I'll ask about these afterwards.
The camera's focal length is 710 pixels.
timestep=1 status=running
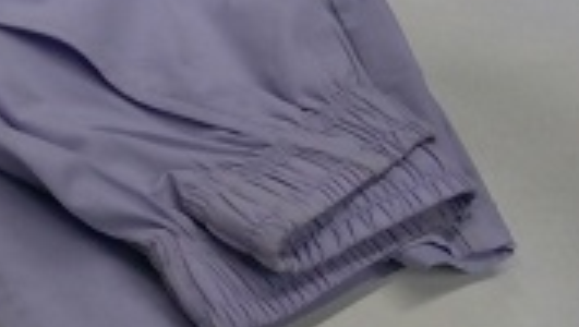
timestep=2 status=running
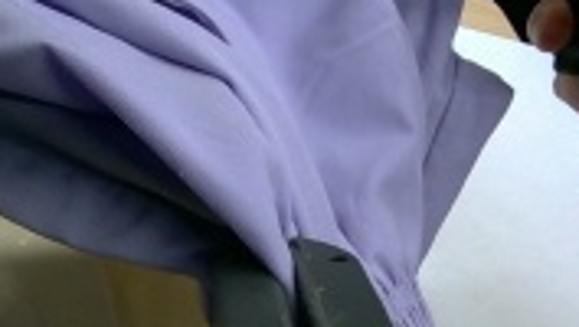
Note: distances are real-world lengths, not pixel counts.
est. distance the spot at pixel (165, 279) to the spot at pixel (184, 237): 16.5 centimeters
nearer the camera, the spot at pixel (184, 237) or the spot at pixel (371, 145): the spot at pixel (184, 237)
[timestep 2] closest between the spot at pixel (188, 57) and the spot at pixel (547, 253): the spot at pixel (188, 57)
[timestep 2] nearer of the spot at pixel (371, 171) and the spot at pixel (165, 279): the spot at pixel (371, 171)
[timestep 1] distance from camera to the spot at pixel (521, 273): 29.8 centimeters
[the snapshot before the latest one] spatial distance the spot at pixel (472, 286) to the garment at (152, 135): 13.6 centimeters
